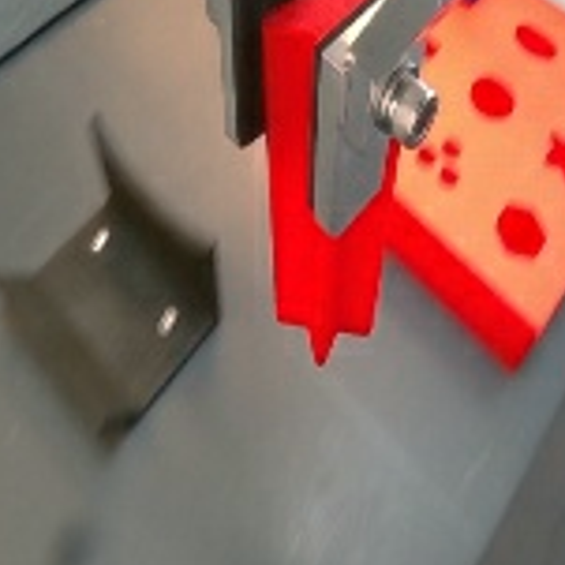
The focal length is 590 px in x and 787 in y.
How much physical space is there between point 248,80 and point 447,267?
0.991ft

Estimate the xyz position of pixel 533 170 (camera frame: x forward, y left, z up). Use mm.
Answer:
(430, -185, 62)

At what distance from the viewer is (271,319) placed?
431mm

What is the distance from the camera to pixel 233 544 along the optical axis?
0.367 meters

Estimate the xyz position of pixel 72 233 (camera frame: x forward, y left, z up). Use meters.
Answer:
(0.454, 0.164, 0.029)

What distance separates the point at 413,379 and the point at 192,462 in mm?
159

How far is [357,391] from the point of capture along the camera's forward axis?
1.350 feet

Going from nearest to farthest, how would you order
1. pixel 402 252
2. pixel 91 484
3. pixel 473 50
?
pixel 91 484 < pixel 402 252 < pixel 473 50

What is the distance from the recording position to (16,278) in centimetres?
41.0

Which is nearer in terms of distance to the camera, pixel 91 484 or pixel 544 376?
pixel 91 484

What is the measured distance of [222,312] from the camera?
431mm

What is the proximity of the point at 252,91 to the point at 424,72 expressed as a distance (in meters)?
0.355

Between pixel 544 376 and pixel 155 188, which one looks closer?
pixel 544 376

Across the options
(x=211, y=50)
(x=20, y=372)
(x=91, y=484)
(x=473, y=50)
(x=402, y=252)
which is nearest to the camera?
(x=91, y=484)

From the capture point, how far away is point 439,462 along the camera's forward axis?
1.289 feet

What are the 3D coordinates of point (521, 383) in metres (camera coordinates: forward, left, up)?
(0.418, -0.170, -0.054)

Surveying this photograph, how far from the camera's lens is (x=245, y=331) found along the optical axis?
1.398 ft

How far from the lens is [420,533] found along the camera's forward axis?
37.4 cm

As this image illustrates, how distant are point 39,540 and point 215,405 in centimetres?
12.7

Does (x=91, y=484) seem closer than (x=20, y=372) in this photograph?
Yes

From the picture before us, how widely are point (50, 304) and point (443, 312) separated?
0.287 m

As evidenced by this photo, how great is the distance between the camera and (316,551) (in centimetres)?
36.8

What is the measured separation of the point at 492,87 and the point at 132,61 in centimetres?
31.4
